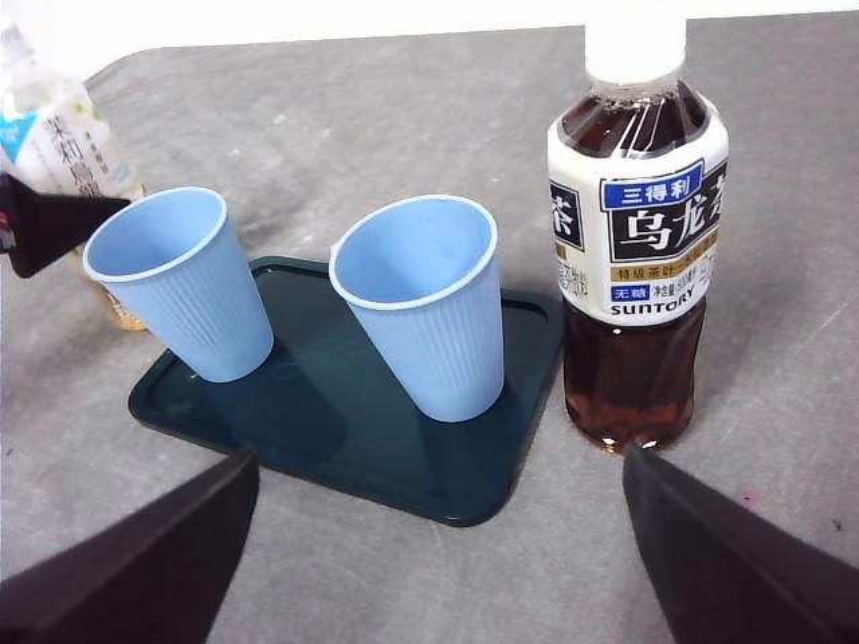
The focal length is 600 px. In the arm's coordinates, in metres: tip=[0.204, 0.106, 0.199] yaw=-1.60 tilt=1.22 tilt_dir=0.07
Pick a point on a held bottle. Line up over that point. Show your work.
Held bottle: pixel (54, 128)
Spot straight below the gripper: below the picture
Offset right in the picture ≈ -0.228 m
Offset up in the picture ≈ 0.261 m
Picture right, in the arm's axes = (cos(yaw), sin(yaw)) = (cos(-1.60), sin(-1.60)) = (-0.029, -1.000)
Picture up, in the arm's axes = (-sin(yaw), cos(yaw)) = (1.000, -0.029)
Move = offset right × picture right + offset up × picture up = -0.228 × (-0.029, -1.000) + 0.261 × (1.000, -0.029) = (0.268, 0.220) m
Goal = tip + move = (0.204, 0.106) + (0.268, 0.220) = (0.472, 0.326) m
Length of the move = √(0.268² + 0.220²) = 0.347 m
Lined up before moving (within 0.02 m)? 0.347 ≥ 0.02, so no
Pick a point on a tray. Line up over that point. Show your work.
Tray: pixel (336, 443)
Spot straight below the gripper: below the picture
Offset right in the picture ≈ -0.105 m
Offset up in the picture ≈ 0.140 m
Picture right, in the arm's axes = (cos(yaw), sin(yaw)) = (cos(-1.60), sin(-1.60)) = (-0.029, -1.000)
Picture up, in the arm's axes = (-sin(yaw), cos(yaw)) = (1.000, -0.029)
Move = offset right × picture right + offset up × picture up = -0.105 × (-0.029, -1.000) + 0.140 × (1.000, -0.029) = (0.143, 0.101) m
Goal = tip + move = (0.204, 0.106) + (0.143, 0.101) = (0.347, 0.207) m
Length of the move = √(0.143² + 0.101²) = 0.175 m
Lined up before moving (within 0.02 m)? 0.175 ≥ 0.02, so no
